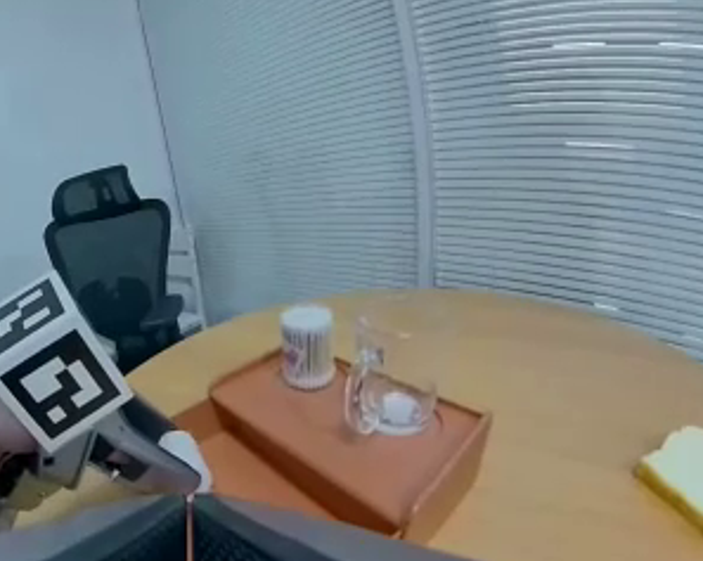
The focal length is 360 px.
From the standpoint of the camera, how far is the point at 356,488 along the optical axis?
0.245 metres

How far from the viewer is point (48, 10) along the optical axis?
40.87 inches

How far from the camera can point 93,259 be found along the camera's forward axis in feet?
3.473

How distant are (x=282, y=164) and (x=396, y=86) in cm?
43.3

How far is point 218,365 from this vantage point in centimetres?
54.3

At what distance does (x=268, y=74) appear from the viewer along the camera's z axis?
1.064 metres

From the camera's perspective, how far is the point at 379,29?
2.848ft

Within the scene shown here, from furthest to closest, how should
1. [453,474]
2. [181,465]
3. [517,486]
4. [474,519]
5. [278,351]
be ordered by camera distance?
[278,351]
[517,486]
[474,519]
[453,474]
[181,465]

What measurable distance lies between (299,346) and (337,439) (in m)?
0.100

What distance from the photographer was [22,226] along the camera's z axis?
3.439 feet

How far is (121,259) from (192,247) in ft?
1.417

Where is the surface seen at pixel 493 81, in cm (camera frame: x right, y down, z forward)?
(33.3, -42.5, 79.1)

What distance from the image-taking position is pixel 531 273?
87.4 centimetres

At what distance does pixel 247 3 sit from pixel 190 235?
939mm

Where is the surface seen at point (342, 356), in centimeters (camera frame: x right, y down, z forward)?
(-1.2, 11.9, 57.9)

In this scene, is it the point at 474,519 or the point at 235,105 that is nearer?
the point at 474,519

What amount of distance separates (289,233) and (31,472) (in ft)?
3.669

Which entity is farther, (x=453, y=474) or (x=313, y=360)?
(x=313, y=360)

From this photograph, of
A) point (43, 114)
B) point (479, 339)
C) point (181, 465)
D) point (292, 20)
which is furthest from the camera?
point (43, 114)

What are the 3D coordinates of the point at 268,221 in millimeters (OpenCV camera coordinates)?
(-280, -213, 1255)

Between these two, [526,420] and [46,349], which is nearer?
[46,349]

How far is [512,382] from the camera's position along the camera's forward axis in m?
0.515

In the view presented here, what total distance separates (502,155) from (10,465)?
38.46 inches
